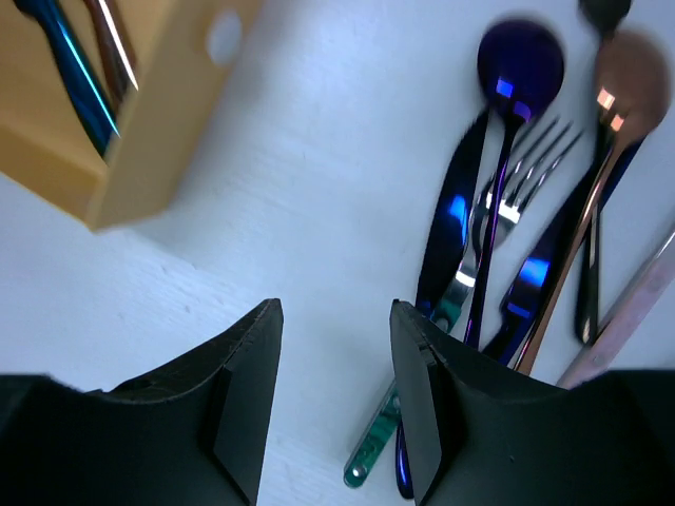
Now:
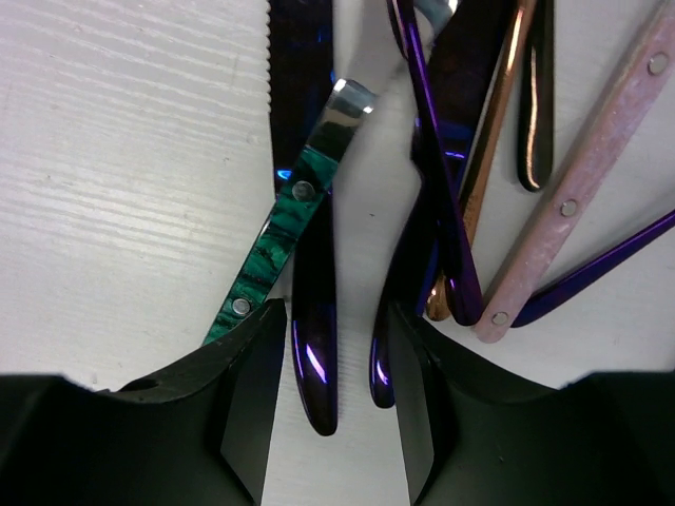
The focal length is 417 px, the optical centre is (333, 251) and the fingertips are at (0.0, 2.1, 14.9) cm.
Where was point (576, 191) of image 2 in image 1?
[604, 350]
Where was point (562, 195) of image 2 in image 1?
[595, 352]
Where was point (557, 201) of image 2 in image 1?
[591, 355]
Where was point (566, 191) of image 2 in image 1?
[598, 349]
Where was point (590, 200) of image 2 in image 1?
[613, 357]
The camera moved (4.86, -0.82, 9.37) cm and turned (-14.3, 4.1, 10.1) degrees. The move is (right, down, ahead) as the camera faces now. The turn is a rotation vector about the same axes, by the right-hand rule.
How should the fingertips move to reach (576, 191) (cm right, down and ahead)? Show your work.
In image 1: (604, 350)
Lens distortion: small, but there's too little parallax to triangulate reliably
Depth: about 13.2 cm
Right of the camera = (x - centre x) * depth / focal length = (576 - 333) * 13.2 / 417 = 7.7 cm
Down from the camera = (y - centre y) * depth / focal length = (191 - 251) * 13.2 / 417 = -1.9 cm
Offset = (right, down, depth) - fingertips = (7.7, -1.9, 13.2) - (0.0, 2.1, 14.9) = (7.7, -4.0, -1.7) cm
Between the fingers? no
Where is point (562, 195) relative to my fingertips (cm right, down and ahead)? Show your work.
In image 1: (595, 352)
Lens distortion: small
Corrected for the turn = (595, 352) rotated by (14.3, -4.1, -10.1) degrees = (556, 203)
Shift in y = 203 - 195 = 8 px, too small to triangulate
Depth: about 13.3 cm
Right of the camera = (x - centre x) * depth / focal length = (562 - 333) * 13.3 / 417 = 7.3 cm
Down from the camera = (y - centre y) * depth / focal length = (195 - 251) * 13.3 / 417 = -1.8 cm
Offset = (right, down, depth) - fingertips = (7.3, -1.8, 13.3) - (0.0, 2.1, 14.9) = (7.3, -3.9, -1.6) cm
Between the fingers? no
